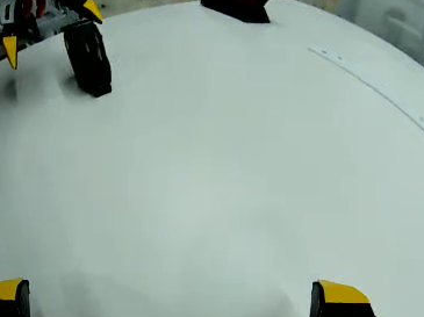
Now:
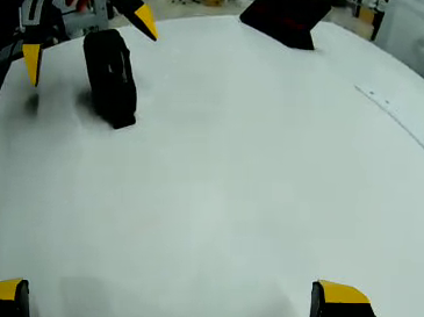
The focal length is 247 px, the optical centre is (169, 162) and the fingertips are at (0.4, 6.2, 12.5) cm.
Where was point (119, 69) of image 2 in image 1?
[94, 48]
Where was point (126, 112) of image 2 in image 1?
[103, 82]
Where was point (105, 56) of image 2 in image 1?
[83, 38]
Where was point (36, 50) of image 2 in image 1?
[14, 42]
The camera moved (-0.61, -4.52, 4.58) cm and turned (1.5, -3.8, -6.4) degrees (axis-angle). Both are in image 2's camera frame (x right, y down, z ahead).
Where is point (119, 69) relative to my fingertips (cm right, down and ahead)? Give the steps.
Same point in image 1: (94, 48)
Lens distortion: too large to triangulate
Depth ≈ 23.3 cm
Right of the camera ≈ -5.1 cm
Down from the camera ≈ -9.5 cm
From the fingertips = (right, down, depth) − fingertips = (-5.1, -9.5, 23.3) − (0.4, 6.2, 12.5) = (-5.5, -15.7, 10.8) cm
Between the fingers? no
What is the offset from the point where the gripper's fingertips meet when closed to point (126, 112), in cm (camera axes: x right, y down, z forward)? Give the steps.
Same point in image 1: (103, 82)
Lens distortion: too large to triangulate
Depth ≈ 24.9 cm
Right of the camera ≈ -4.5 cm
Down from the camera ≈ -5.2 cm
From the fingertips = (right, down, depth) − fingertips = (-4.5, -5.2, 24.9) − (0.4, 6.2, 12.5) = (-4.9, -11.4, 12.4) cm
Between the fingers? no
